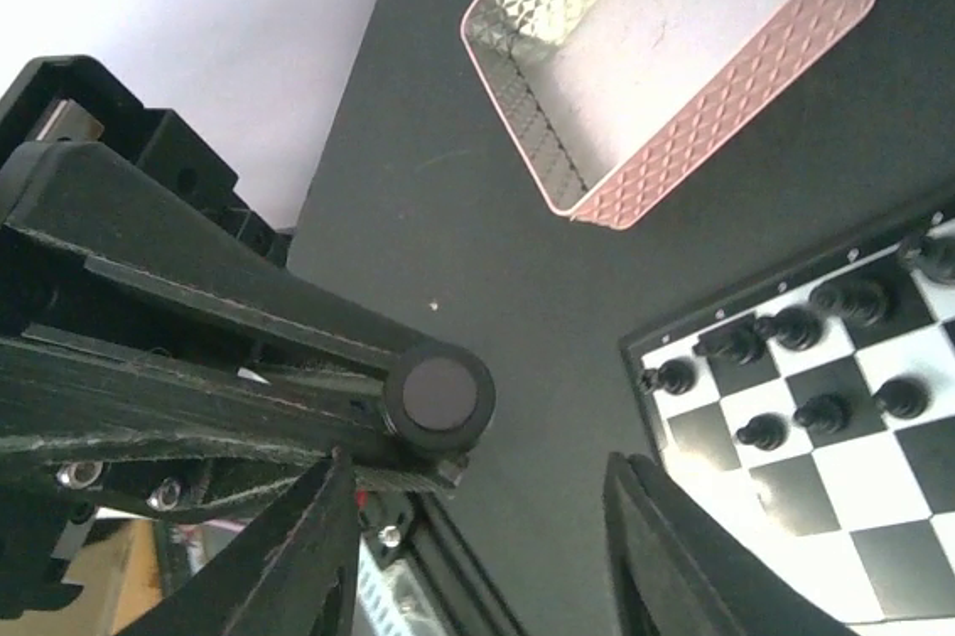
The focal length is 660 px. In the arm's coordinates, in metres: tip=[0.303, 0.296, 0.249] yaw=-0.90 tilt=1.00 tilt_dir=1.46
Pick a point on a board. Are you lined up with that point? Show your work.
Board: at (879, 517)
Where the gripper would land if lowered straight down: (481, 488)
Error right in the image ≈ -0.021 m (measured parallel to the ground, though from here the point appears right of the landing spot)
Error up in the image ≈ -0.037 m
Image right, in the arm's axes = (cos(yaw), sin(yaw)) = (cos(-0.90), sin(-0.90)) = (0.622, -0.783)
Image up, in the arm's axes = (-sin(yaw), cos(yaw)) = (0.783, 0.622)
Move = error right × image right + error up × image up = -0.021 × (0.622, -0.783) + (-0.037) × (0.783, 0.622) = (-0.042, -0.007) m
Target = tip + move = (0.303, 0.296) + (-0.042, -0.007) = (0.261, 0.289) m
Length of the move = √((-0.042)² + (-0.007)²) = 0.043 m
Lined up (within 0.02 m)? 0.043 ≥ 0.02, so no
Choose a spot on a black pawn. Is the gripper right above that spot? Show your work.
Black pawn: at (947, 260)
Where the gripper would land if lowered straight down: (481, 488)
Error right in the image ≈ 0.013 m
Error up in the image ≈ 0.056 m
Image right, in the arm's axes = (cos(yaw), sin(yaw)) = (cos(-0.90), sin(-0.90)) = (0.622, -0.783)
Image up, in the arm's axes = (-sin(yaw), cos(yaw)) = (0.783, 0.622)
Move = error right × image right + error up × image up = 0.013 × (0.622, -0.783) + 0.056 × (0.783, 0.622) = (0.052, 0.025) m
Target = tip + move = (0.303, 0.296) + (0.052, 0.025) = (0.355, 0.321) m
Length of the move = √(0.052² + 0.025²) = 0.058 m
Lined up (within 0.02 m)? 0.058 ≥ 0.02, so no
